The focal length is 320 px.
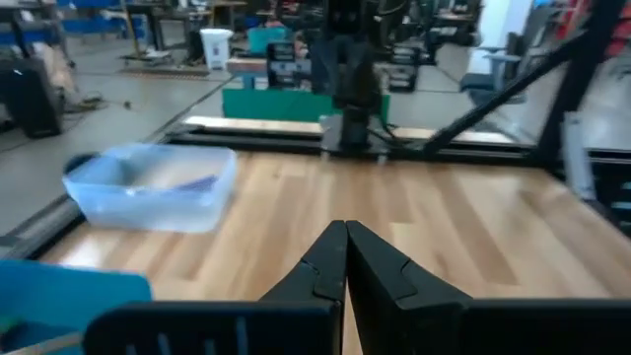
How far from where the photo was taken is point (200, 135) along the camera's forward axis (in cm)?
67.2

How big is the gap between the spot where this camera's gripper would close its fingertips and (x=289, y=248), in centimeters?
29.6

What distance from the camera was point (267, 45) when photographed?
0.381 m

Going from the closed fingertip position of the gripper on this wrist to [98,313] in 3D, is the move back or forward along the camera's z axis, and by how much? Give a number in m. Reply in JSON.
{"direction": "forward", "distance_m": 0.181}

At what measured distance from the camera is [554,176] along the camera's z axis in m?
0.584

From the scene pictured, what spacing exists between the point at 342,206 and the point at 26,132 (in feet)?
11.306

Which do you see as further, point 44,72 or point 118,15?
point 118,15

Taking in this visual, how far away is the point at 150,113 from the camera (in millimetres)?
3309

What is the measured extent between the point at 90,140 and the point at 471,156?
3.078m

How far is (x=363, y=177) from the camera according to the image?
557 mm

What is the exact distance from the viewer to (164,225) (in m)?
0.411

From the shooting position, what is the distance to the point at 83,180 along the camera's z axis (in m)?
0.403

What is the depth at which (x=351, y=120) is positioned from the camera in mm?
595

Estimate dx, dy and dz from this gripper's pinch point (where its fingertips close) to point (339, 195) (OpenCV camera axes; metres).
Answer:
(0.025, 0.005, 0.393)

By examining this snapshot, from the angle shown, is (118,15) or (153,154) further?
(118,15)

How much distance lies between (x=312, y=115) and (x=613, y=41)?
3.268 ft

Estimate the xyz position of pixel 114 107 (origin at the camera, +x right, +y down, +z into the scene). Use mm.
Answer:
(-2201, -785, 3440)

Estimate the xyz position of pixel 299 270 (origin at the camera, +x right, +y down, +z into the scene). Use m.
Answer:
(-0.004, 0.020, 0.069)

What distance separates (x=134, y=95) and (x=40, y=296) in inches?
165.88

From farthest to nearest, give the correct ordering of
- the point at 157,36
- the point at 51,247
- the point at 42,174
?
the point at 157,36 > the point at 42,174 > the point at 51,247

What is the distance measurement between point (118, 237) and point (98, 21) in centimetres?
625.6

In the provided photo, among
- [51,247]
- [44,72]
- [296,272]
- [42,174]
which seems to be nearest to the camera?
[296,272]

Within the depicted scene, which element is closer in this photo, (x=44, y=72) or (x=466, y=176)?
(x=466, y=176)

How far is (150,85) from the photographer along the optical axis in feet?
14.006

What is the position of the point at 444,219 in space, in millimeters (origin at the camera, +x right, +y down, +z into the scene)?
(181, 56, 455)

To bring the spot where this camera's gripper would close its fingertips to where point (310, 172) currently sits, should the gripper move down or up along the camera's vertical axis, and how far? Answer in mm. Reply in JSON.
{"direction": "up", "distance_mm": 34}

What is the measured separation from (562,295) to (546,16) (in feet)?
9.321
